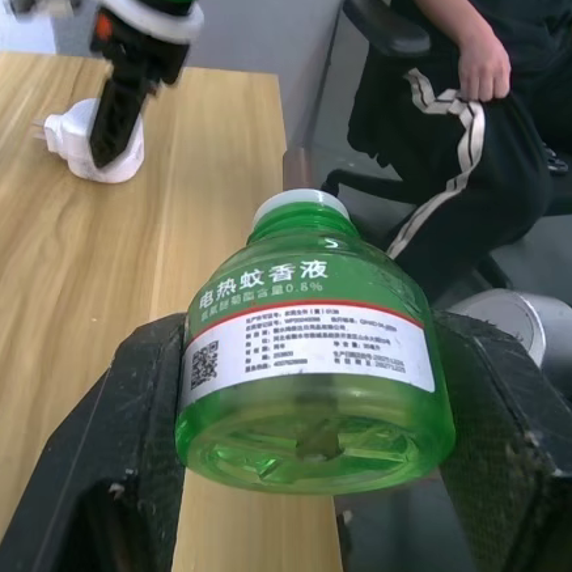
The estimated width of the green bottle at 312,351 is 3.8 cm.
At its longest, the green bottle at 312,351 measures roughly 5.8 cm.
